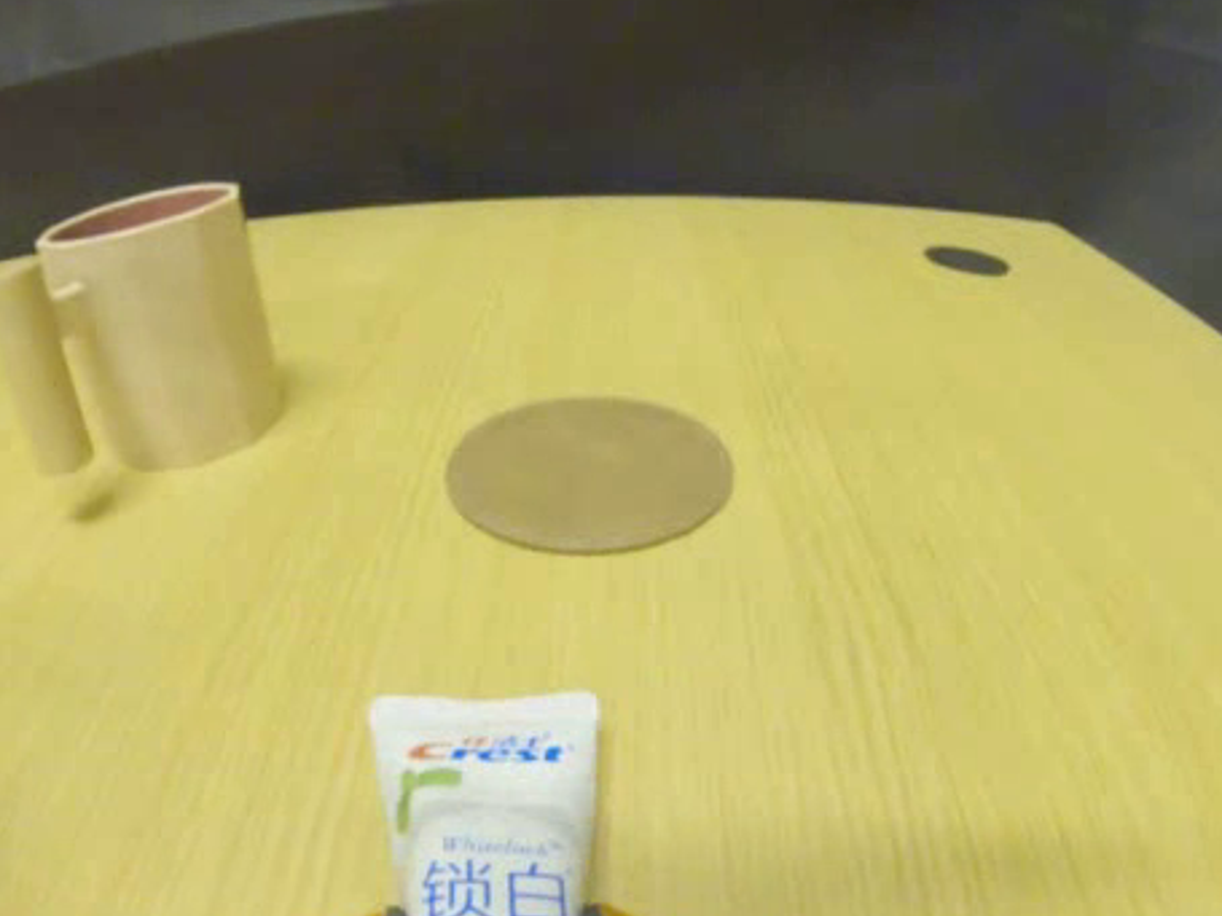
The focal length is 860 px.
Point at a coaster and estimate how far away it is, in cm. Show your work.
Location: (594, 474)
Opposite edges: (447, 475), (731, 475)
Span in the image = 731 - 447 = 284 px
Actual span ~ 9.8 cm
Depth = focal length * actual span / span in the image = 860 * 9.8 / 284 = 29.7 cm
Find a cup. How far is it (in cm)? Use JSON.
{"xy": [130, 304], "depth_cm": 27.0}
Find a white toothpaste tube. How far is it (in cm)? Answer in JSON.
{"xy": [487, 761], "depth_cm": 17.5}
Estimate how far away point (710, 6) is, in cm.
48.4
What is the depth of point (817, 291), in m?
0.43
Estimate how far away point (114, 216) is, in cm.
29.9
